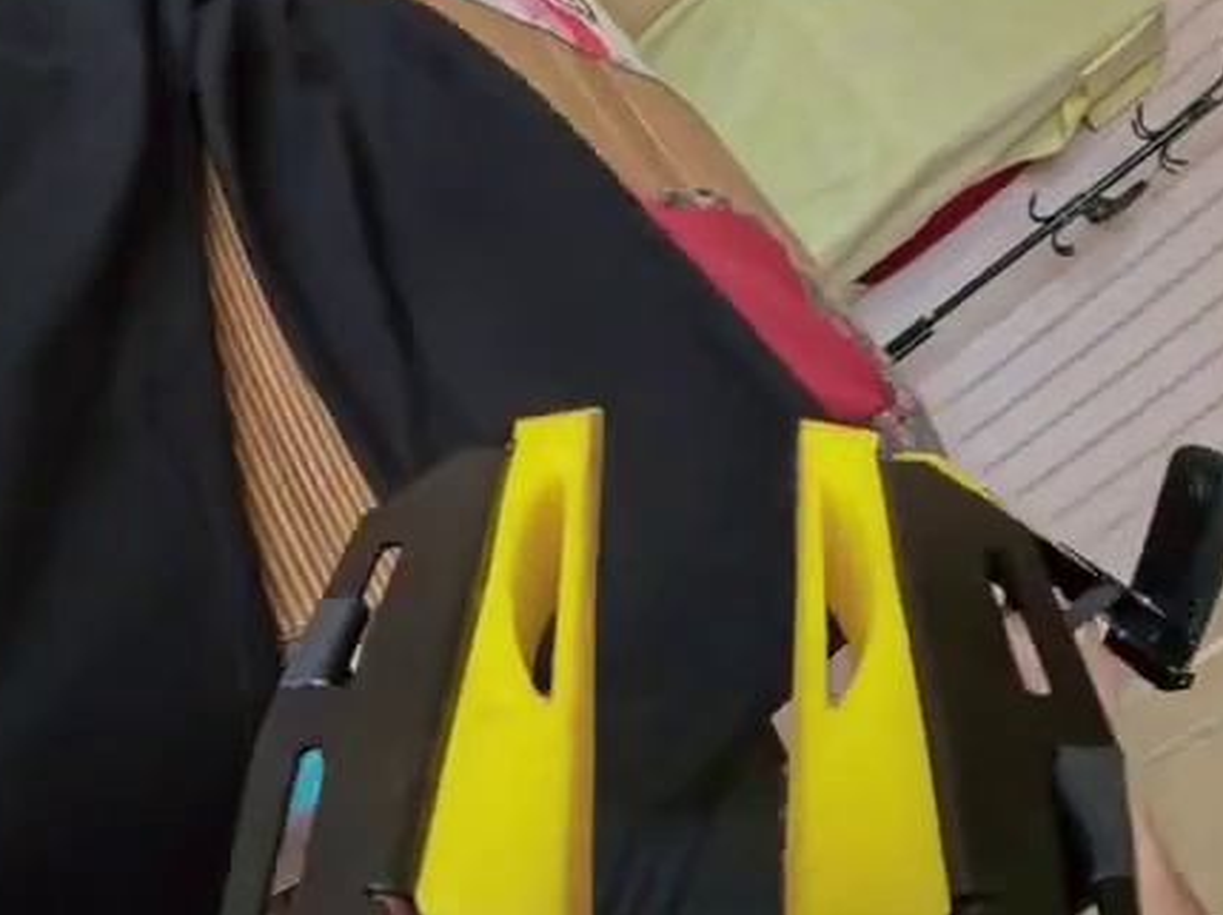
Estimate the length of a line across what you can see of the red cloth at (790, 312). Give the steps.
Physical size ≈ 31.6 cm
Edge pixels: (696, 202), (882, 418)
Size in the image = √((882 − 696)² + (418 − 202)²) = 285 px
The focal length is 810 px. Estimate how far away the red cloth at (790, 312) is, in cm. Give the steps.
Depth = focal length × physical size ÷ size in the image = 810 × 31.6 ÷ 285 = 89.8 cm
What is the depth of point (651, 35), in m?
2.277
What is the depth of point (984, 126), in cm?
207.2
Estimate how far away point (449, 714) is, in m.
0.076
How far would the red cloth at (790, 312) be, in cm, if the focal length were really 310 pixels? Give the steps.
Depth = focal length × physical size ÷ size in the image = 310 × 31.6 ÷ 285 = 34.4 cm
